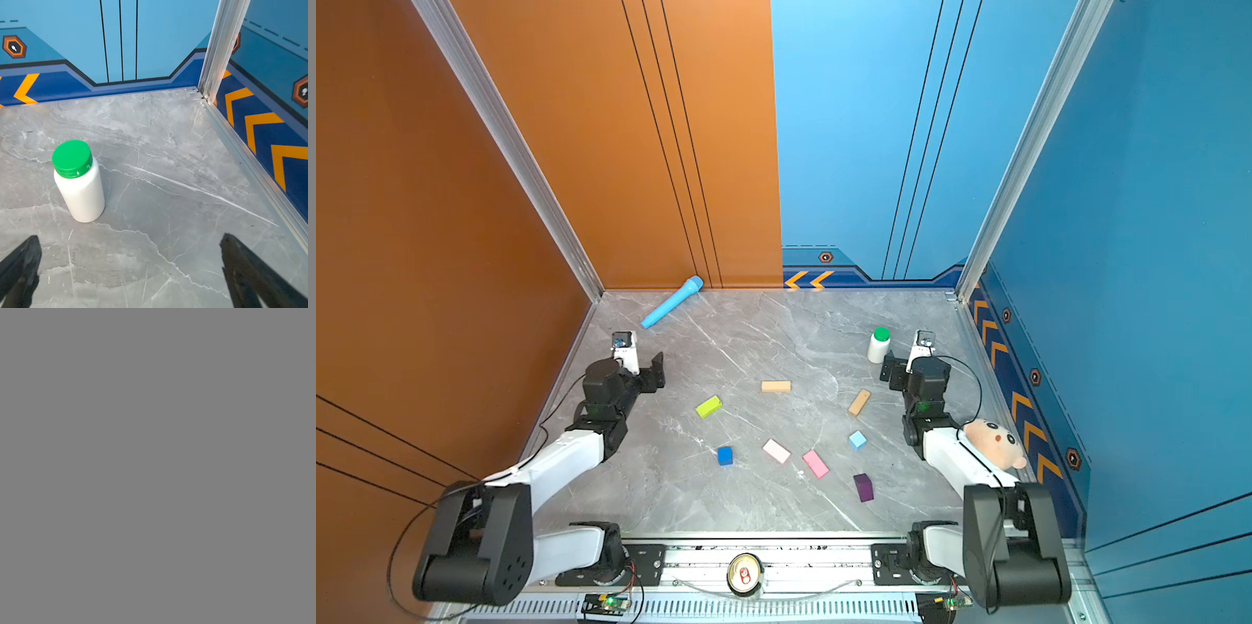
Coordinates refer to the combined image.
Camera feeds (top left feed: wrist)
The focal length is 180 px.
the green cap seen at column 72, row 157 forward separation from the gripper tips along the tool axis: 4.0 in.
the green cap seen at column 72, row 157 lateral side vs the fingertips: Left.
